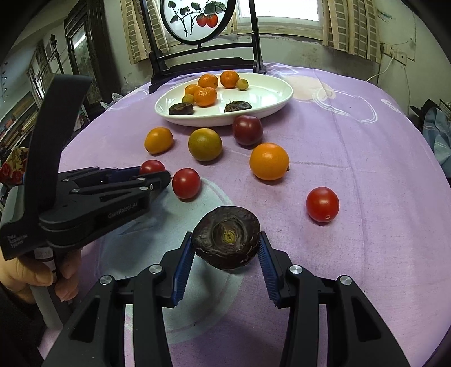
**How much jaw opening does the dark wrinkled fruit at <226, 237> require? Answer in millimeters. A rough figure will do. Say it as you would aloud.**
Forty-three millimetres

**Which one's nearer, the dark red tomato at <323, 204> or the white plate at <268, 93>?**
The dark red tomato

**Any idea how far the dark wrinkled fruit at <226, 237> is from the dark red tomato at <323, 204>? Answer in millimeters. A rough figure will do. Say it as you would aloud.**
Eighty-two millimetres

